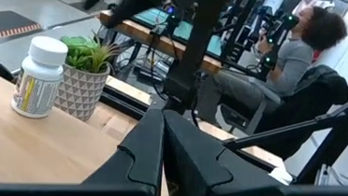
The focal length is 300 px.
Of point x=254, y=148 and point x=92, y=97, which sits deeper in the scene?
=> point x=254, y=148
Estimate, in the real 3D scene, the distance from point x=334, y=146 to point x=92, y=97. In cm, please.
=> 56
Next, the distance between point x=142, y=22 and point x=254, y=148. In cm, please.
=> 121
How far is point x=7, y=30 from where the picture was taken (cm)?
=> 292
